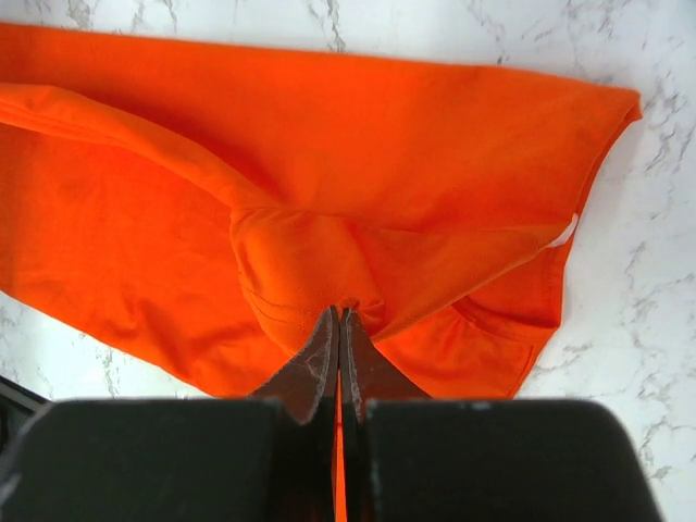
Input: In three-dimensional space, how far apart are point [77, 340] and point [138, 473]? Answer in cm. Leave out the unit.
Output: 49.6
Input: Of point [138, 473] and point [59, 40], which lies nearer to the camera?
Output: point [138, 473]
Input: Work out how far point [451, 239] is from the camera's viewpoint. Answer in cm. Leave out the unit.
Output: 28.1
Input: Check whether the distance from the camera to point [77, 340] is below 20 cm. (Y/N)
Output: N
